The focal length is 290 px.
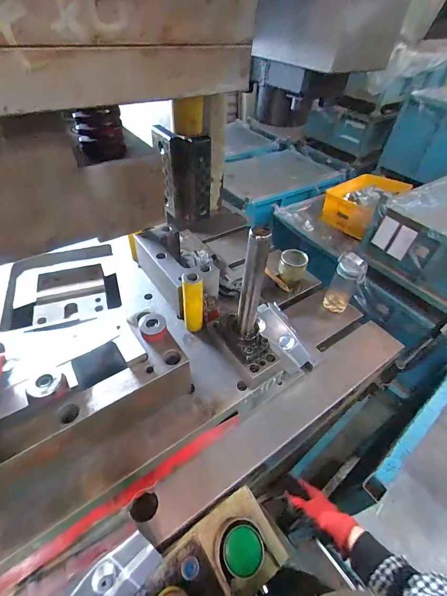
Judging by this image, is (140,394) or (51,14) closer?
(51,14)

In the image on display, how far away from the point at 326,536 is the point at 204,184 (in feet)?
2.010

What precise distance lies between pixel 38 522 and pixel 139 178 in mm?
490

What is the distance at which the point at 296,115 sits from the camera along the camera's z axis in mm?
287

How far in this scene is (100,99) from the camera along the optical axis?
15.4 centimetres

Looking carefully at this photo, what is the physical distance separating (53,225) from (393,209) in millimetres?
1663

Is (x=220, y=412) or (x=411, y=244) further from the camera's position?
(x=411, y=244)

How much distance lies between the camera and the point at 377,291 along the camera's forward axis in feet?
5.551

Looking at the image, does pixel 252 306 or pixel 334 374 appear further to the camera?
pixel 334 374

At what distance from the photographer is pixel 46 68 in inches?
5.30

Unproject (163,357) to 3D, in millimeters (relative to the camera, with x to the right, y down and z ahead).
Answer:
(-96, 95, 470)

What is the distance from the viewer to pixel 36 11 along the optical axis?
12.2 cm

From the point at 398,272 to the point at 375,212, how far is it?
37.3 centimetres

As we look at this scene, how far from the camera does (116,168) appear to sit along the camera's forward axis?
264 millimetres

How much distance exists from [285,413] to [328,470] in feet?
3.256

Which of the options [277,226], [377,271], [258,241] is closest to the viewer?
[258,241]

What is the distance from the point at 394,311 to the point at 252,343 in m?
1.477

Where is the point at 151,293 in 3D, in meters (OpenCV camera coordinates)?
(-0.174, -0.011, 0.714)

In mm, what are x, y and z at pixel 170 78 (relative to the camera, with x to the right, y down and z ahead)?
(-30, -125, 167)

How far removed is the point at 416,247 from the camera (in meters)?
1.486

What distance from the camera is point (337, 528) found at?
0.455 m

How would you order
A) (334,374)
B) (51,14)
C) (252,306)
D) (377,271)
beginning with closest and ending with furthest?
(51,14), (252,306), (334,374), (377,271)

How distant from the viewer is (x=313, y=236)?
2103mm
